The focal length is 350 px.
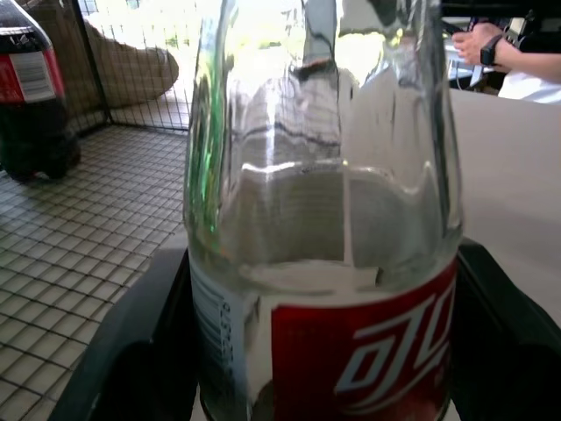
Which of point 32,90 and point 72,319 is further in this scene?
point 32,90

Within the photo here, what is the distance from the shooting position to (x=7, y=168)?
27.5 cm

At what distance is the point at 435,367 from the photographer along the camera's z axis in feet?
0.208

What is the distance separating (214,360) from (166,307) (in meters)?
0.013

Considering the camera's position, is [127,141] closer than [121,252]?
No

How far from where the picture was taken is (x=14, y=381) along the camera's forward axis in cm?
14.2

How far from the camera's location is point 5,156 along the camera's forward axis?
0.266 m

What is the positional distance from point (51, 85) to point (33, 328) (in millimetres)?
185

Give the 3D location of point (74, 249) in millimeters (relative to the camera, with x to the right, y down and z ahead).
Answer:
(-131, 24, 215)

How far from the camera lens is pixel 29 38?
239 mm

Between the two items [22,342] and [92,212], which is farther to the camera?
[92,212]

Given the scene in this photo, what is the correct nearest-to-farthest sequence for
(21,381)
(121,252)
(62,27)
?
1. (21,381)
2. (121,252)
3. (62,27)

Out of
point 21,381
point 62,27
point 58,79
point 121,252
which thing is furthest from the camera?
point 62,27

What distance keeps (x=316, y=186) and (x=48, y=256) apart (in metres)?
0.212

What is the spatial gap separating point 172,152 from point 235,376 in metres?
0.321

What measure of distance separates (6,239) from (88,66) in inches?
9.58

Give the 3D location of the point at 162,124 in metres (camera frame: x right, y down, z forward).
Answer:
(-0.144, -0.105, 0.414)

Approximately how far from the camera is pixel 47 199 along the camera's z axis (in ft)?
0.866

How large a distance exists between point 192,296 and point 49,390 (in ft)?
0.396

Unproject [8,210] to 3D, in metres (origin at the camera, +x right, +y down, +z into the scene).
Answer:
(-0.201, 0.000, 0.249)

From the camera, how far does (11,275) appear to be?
194 mm

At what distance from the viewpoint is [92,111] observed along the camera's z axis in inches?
15.79

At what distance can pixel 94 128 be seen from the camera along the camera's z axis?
0.389 meters
